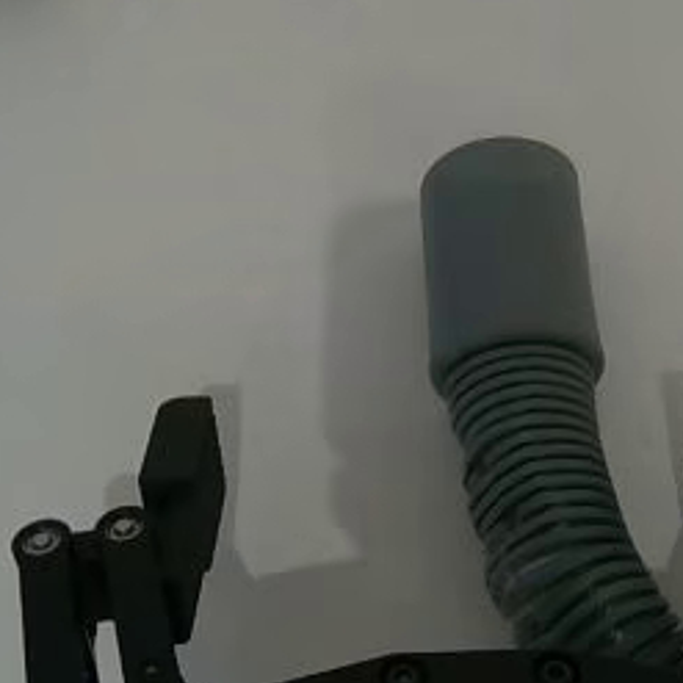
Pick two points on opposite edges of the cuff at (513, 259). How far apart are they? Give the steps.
Physical span ≈ 2.5 cm
Endpoints: (423, 266), (586, 255)
Apparent span = √((586 − 423)² + (266 − 255)²) = 163 px
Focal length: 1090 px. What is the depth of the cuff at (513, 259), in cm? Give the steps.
Distance from the camera = focal length × physical span ÷ apparent span = 1090 × 2.5 ÷ 163 = 16.7 cm
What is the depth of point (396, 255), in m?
0.196
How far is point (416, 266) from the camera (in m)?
0.194
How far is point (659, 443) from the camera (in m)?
0.176
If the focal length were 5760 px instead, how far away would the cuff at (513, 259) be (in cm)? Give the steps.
Distance from the camera = focal length × physical span ÷ apparent span = 5760 × 2.5 ÷ 163 = 88.3 cm
